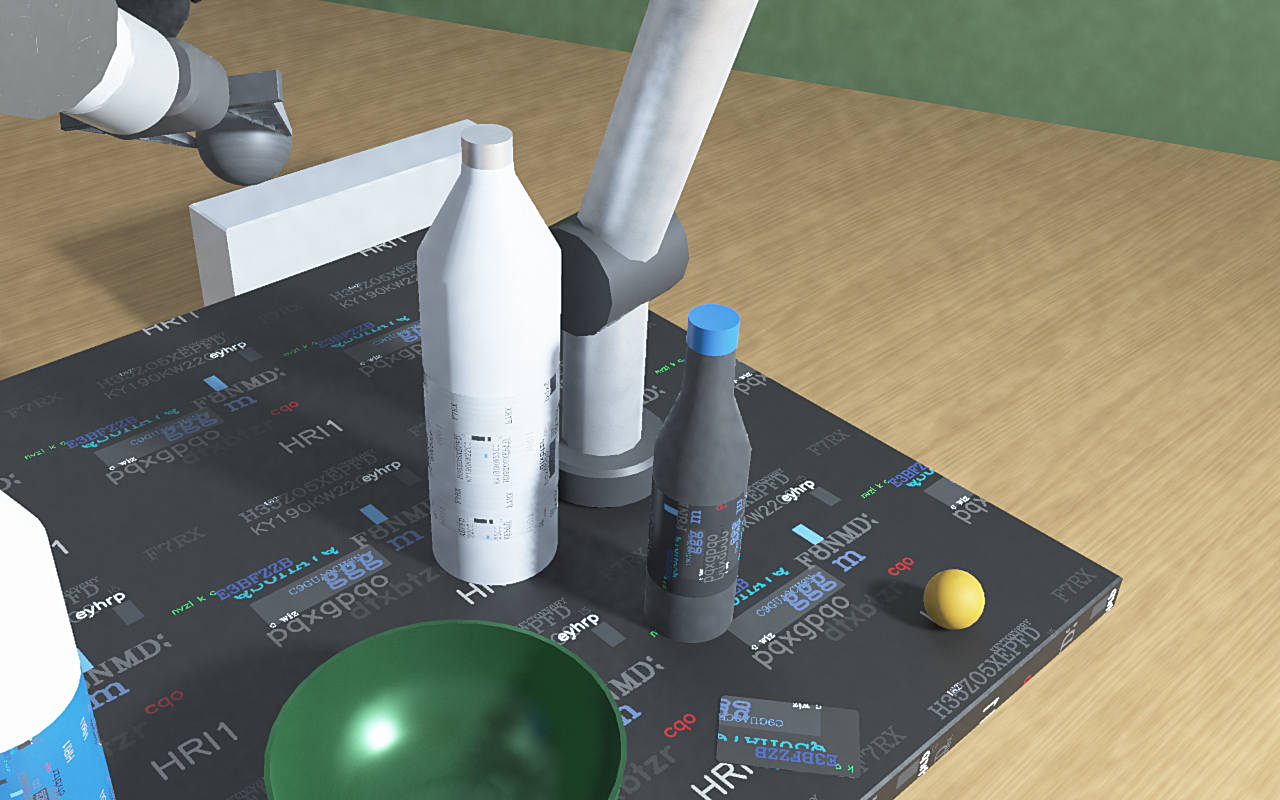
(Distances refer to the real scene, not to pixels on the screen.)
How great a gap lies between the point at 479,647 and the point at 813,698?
0.707ft

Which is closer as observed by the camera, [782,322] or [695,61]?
[695,61]

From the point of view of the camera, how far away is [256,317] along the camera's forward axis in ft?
3.97

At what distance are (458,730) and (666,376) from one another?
1.415 feet

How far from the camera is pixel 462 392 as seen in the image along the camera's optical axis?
850mm

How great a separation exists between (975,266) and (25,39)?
262.1 centimetres

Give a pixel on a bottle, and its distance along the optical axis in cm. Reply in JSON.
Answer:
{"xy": [699, 489], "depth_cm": 82.7}

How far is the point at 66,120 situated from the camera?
2.486 ft

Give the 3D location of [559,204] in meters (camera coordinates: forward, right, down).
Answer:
(3.152, -0.185, -0.449)

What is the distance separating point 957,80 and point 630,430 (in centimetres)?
297.1

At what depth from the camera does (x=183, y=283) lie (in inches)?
109.59

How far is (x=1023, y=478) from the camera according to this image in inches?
93.10

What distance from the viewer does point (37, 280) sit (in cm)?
276.8

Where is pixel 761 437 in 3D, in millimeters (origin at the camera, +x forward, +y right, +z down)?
(1093, 97, 30)

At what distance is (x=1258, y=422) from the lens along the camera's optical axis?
2.54 meters

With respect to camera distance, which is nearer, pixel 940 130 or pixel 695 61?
pixel 695 61

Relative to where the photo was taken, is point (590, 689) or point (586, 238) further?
point (586, 238)

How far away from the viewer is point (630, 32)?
394.7 cm
